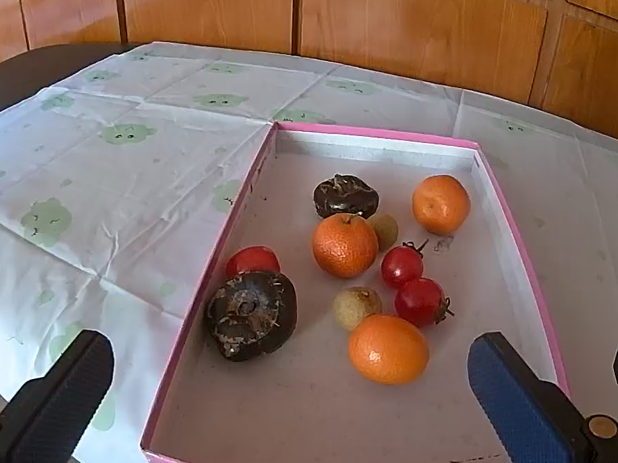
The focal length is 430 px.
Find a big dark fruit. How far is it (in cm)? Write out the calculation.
Pixel: (250, 314)
Opposite edges: (206, 330), (296, 298)
Size in the image = sqrt((296 - 206)^2 + (330 - 298)^2) = 96 px
Actual size ≈ 4.9 cm
Distance = focal length * actual size / size in the image = 430 * 4.9 / 96 = 21.9 cm
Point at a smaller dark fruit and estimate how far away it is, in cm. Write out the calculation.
Pixel: (346, 196)
Opposite edges: (313, 196), (378, 196)
Size in the image = 378 - 313 = 65 px
Actual size ≈ 4.6 cm
Distance = focal length * actual size / size in the image = 430 * 4.6 / 65 = 30.4 cm
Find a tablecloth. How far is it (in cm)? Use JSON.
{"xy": [71, 175], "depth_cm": 36.1}
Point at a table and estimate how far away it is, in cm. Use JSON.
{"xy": [127, 169], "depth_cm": 37.1}
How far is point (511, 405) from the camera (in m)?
0.078
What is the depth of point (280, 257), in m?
0.276
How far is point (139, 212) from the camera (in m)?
0.315
